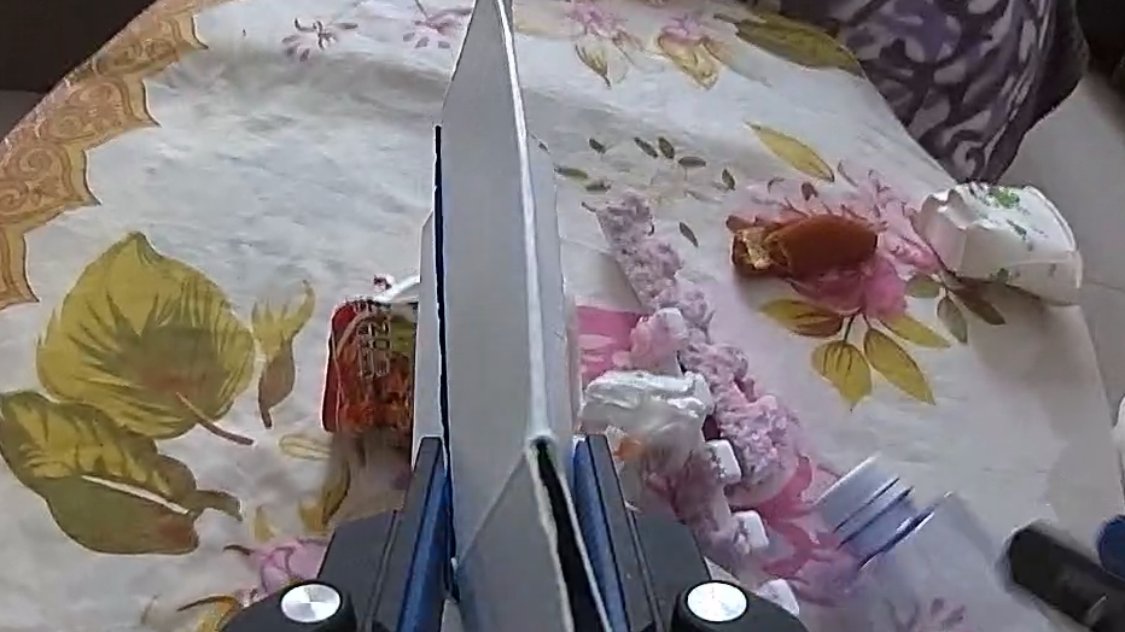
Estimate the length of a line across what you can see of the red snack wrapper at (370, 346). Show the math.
True size ≈ 4.8 cm
Edges: (367, 437), (372, 294)
Apparent size = √((372 - 367)² + (437 - 294)²) = 143 px
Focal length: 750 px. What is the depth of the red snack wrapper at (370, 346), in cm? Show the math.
Depth = focal length · true size / apparent size = 750 · 4.8 / 143 = 25.2 cm
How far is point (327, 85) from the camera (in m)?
0.37
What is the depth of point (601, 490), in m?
0.10
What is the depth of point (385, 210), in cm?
32.9
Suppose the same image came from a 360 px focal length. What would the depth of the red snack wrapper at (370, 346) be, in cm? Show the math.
Depth = focal length · true size / apparent size = 360 · 4.8 / 143 = 12.1 cm
